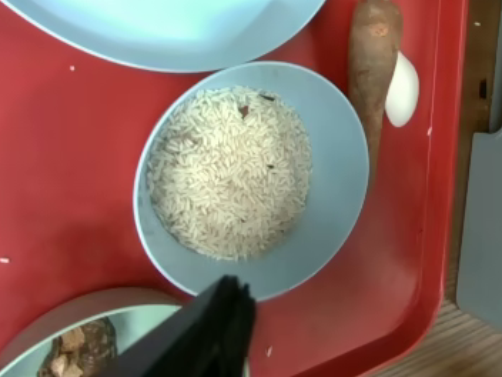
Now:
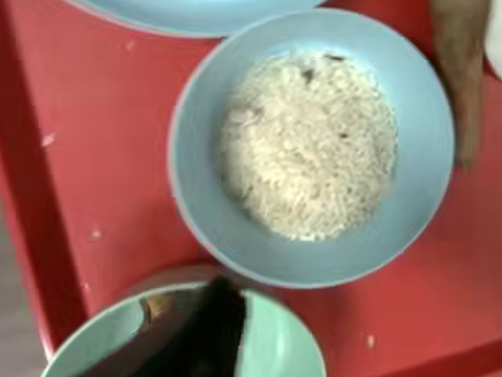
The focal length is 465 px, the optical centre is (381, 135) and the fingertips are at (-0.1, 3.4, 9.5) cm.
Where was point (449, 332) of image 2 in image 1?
[335, 339]
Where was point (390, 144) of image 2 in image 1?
[305, 176]
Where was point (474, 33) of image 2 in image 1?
[382, 88]
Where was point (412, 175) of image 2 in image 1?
[321, 202]
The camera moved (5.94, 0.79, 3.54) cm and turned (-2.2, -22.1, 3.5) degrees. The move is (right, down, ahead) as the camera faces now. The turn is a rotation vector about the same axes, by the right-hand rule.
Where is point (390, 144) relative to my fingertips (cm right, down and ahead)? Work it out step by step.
Match in image 1: (305, 176)
Lens distortion: small
Corrected for the turn = (305, 176) rotated by (2.2, 22.1, -3.5) degrees = (489, 157)
Parallax in x = 489 - 390 = 99 px
Pixels from centre = 489 - 381 = 108 px
Depth = (focal length · move right - pixels from centre · move ahead) / parallax = (465 · 5.94 - 108 · 3.54) / 99 = (2762.1 - 382.32) / 99 = 2379.78 / 99 = 24.0 cm
Right of the camera = (x - centre x) · depth / focal length = (390 - 381) · 24.0 / 465 = 0.5 cm
Down from the camera = (y - centre y) · depth / focal length = (144 - 135) · 24.0 / 465 = 0.5 cm
From the fingertips = (right, down, depth) - fingertips = (0.5, 0.5, 24.0) - (-0.1, 3.4, 9.5) = (0.6, -2.9, 14.5) cm
Would closing now pinch that exact spot? no
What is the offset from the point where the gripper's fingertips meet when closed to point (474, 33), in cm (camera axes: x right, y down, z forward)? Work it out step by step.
Match in image 1: (382, 88)
Lens distortion: small
Corrected for the turn = (382, 88) rotated by (2.2, 22.1, -3.5) degrees = (568, 59)
Parallax in x = 568 - 474 = 94 px
Pixels from centre = 568 - 381 = 187 px
Depth = (focal length · move right - pixels from centre · move ahead) / parallax = (465 · 5.94 - 187 · 3.54) / 94 = (2762.1 - 661.98) / 94 = 2100.12 / 94 = 22.3 cm
Right of the camera = (x - centre x) · depth / focal length = (474 - 381) · 22.3 / 465 = 4.5 cm
Down from the camera = (y - centre y) · depth / focal length = (33 - 135) · 22.3 / 465 = -4.9 cm
From the fingertips = (right, down, depth) - fingertips = (4.5, -4.9, 22.3) - (-0.1, 3.4, 9.5) = (4.6, -8.3, 12.8) cm
Would closing now pinch that exact spot? no
